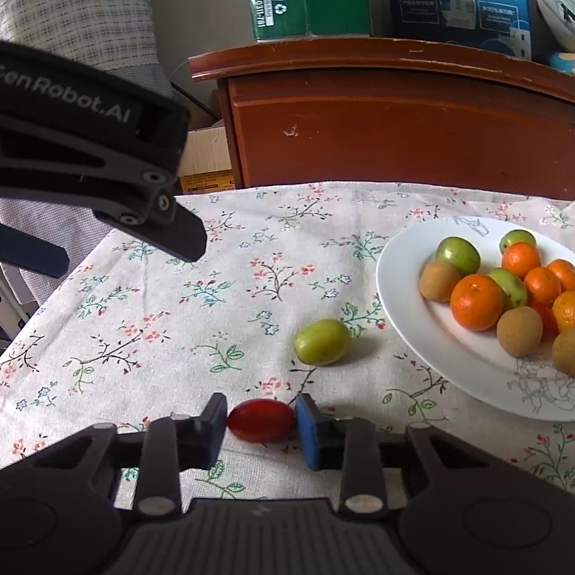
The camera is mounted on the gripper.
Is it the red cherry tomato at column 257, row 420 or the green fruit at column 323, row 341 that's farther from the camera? green fruit
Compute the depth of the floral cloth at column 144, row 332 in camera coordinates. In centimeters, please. 23.2
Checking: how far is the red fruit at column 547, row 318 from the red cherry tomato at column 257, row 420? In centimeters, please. 18.0
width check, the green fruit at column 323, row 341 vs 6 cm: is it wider No.
